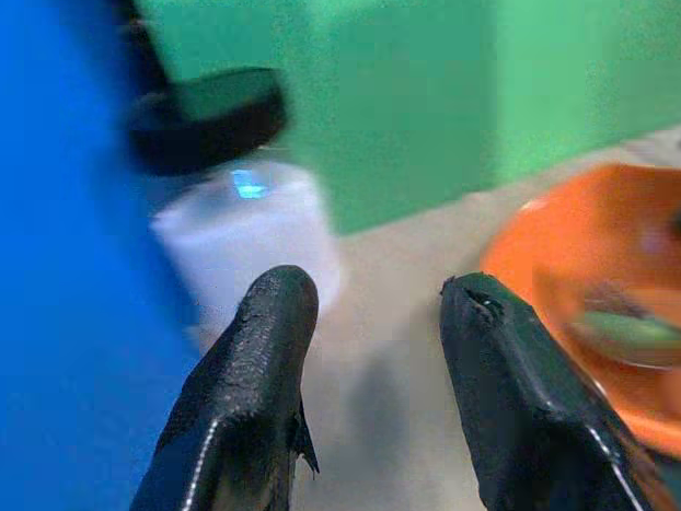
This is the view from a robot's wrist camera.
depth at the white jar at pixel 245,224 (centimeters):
24.6
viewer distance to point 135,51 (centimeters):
32.1
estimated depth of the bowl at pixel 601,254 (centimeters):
25.9
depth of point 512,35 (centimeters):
32.5
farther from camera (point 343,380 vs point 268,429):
point 343,380
